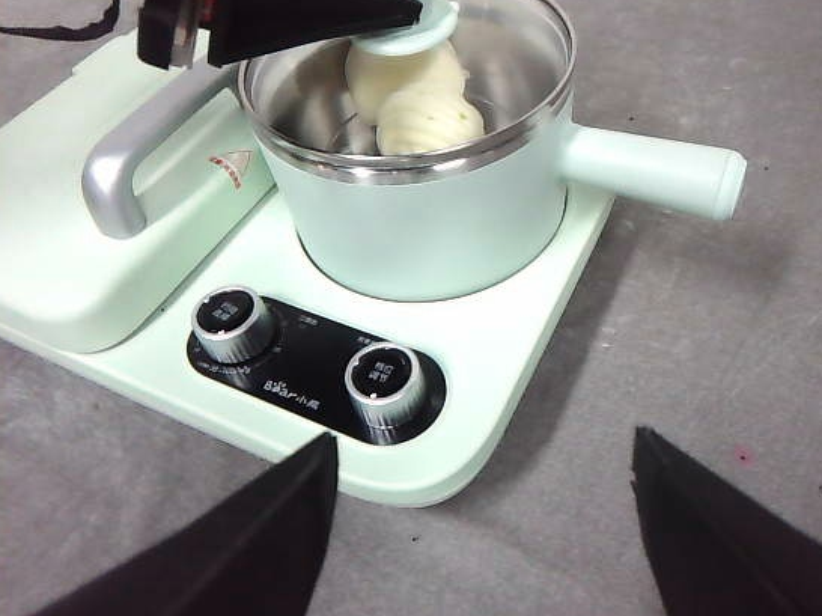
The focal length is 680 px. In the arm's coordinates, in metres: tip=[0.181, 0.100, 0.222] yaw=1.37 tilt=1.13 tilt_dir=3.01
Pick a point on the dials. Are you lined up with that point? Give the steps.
Dials: at (306, 359)
Where the gripper would land if lowered vertically: below the picture
Gap right in the picture ≈ -0.103 m
Gap up in the picture ≈ 0.133 m
Picture right, in the arm's axes = (cos(yaw), sin(yaw)) = (cos(1.37), sin(1.37)) = (0.199, 0.980)
Picture up, in the arm's axes = (-sin(yaw), cos(yaw)) = (-0.980, 0.199)
Move = gap right × picture right + gap up × picture up = -0.103 × (0.199, 0.980) + 0.133 × (-0.980, 0.199) = (-0.151, -0.074) m
New position = tip + move = (0.181, 0.100) + (-0.151, -0.074) = (0.030, 0.026) m
Distance to move = √((-0.151)² + (-0.074)²) = 0.168 m
Lined up (within 0.02 m)? 0.168 ≥ 0.02, so no
